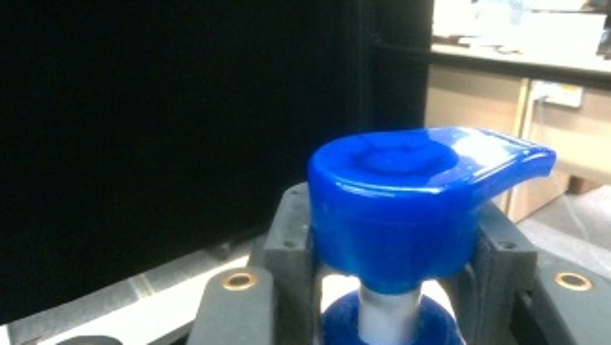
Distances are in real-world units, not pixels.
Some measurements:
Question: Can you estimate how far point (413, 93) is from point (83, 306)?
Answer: 124 cm.

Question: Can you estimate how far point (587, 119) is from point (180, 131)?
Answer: 142 cm.

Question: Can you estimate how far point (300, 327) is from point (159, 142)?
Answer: 128 cm.

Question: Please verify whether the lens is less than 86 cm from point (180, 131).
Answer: No.

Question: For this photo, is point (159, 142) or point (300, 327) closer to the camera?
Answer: Point (300, 327).

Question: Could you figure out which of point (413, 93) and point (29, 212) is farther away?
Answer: Point (413, 93).

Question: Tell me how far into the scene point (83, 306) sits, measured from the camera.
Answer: 127 cm.

